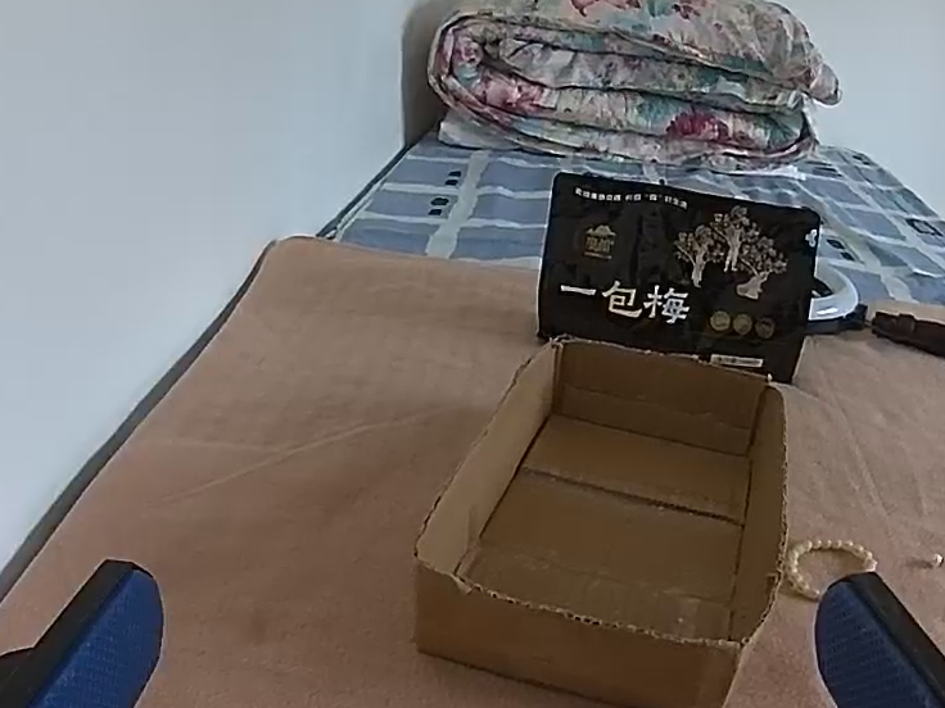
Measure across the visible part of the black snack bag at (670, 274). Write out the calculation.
Actual size ≈ 23.4 cm
Edges: (543, 253), (809, 297)
Size in the image = sqrt((809 - 543)^2 + (297 - 253)^2) = 270 px
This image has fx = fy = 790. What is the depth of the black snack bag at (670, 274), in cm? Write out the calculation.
Distance = focal length * actual size / size in the image = 790 * 23.4 / 270 = 68.5 cm
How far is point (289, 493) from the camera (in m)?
0.491
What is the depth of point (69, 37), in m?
0.423
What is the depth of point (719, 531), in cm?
47.2
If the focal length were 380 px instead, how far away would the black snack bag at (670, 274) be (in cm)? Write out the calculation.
Distance = focal length * actual size / size in the image = 380 * 23.4 / 270 = 32.9 cm
